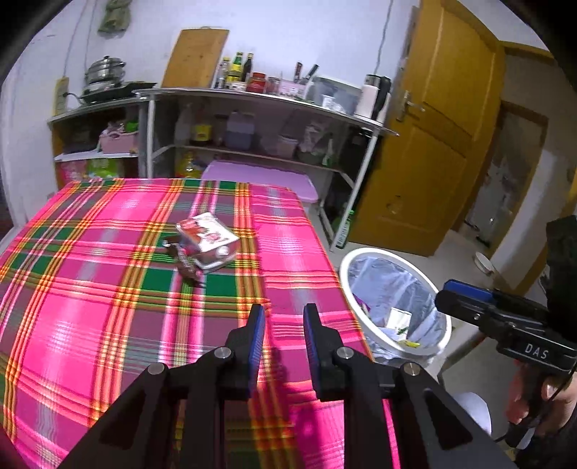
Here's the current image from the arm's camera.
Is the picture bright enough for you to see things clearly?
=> Yes, the scene is well lit and mostly sharp, with the black gripper in the foreground a bit dark.
Depth reading at the point at (x=209, y=240)? Reply in plain English.
=> That's 244mm.
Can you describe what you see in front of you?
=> A table with a bright pink, checked cover stands in front of you, with a small box and a dark object on it. Behind it are shelves holding pots, bottles and jars, and to the right are a lined white bucket and an open yellow-brown wooden door. Part of a person's hand and a black device show at the right edge.
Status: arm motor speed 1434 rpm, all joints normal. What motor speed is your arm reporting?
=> 1434 rpm
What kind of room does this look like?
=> A kitchen
